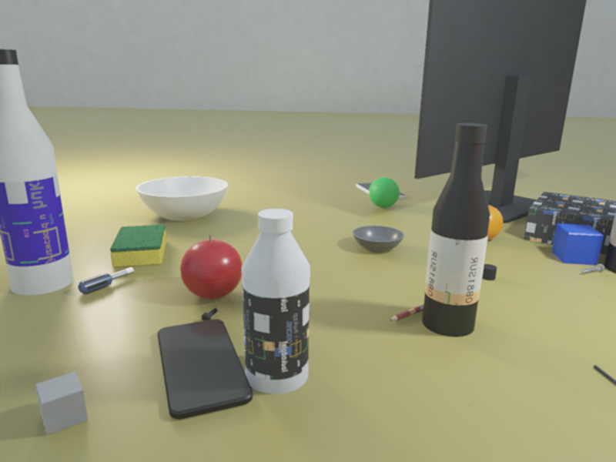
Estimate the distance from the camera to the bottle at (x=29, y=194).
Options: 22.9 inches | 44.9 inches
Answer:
22.9 inches
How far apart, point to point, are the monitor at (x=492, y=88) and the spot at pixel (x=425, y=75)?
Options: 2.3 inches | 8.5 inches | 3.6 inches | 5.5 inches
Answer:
8.5 inches
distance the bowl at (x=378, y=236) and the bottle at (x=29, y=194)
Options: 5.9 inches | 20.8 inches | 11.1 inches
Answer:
20.8 inches
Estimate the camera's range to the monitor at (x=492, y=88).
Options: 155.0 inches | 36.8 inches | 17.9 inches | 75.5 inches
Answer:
36.8 inches
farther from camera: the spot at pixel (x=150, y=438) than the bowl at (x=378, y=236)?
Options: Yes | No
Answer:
No
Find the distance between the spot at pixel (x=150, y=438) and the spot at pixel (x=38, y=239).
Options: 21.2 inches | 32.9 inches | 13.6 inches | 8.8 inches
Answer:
13.6 inches
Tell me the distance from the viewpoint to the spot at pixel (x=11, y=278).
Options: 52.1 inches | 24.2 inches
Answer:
24.2 inches
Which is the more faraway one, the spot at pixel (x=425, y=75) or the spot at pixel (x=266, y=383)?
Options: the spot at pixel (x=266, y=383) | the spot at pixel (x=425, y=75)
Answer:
the spot at pixel (x=425, y=75)
